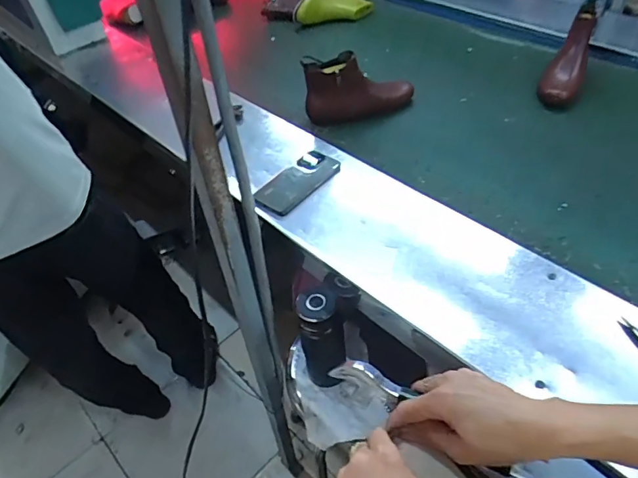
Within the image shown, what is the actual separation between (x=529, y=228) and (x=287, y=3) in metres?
1.069

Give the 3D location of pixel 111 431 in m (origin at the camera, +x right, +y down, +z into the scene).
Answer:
(-0.599, 0.553, 1.322)

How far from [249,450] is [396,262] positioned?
84.6 cm

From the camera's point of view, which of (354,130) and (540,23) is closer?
(354,130)

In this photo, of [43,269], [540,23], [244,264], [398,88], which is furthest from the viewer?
[540,23]

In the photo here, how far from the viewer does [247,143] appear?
0.956 meters

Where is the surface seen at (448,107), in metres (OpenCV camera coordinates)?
(0.303, -0.308, 1.074)

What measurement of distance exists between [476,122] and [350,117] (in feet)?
0.920

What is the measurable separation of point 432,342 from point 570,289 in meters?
0.221

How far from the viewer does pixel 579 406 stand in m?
0.365

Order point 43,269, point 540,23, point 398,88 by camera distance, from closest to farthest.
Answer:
point 43,269 < point 398,88 < point 540,23

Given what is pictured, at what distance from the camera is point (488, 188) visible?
88.1 cm

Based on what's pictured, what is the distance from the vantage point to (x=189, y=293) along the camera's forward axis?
1707mm

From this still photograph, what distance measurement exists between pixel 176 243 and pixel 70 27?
2.671 feet

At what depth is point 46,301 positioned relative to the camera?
0.966 metres

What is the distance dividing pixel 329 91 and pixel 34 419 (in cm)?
126.8

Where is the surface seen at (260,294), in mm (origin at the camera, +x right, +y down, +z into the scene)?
(-92, 87, 720)

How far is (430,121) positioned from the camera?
1040 mm

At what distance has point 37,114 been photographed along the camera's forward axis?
2.295 feet

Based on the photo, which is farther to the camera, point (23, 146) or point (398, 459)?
point (23, 146)

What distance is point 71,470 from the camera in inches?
49.21

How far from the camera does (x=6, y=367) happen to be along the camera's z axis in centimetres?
127.5

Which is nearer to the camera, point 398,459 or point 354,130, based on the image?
point 398,459
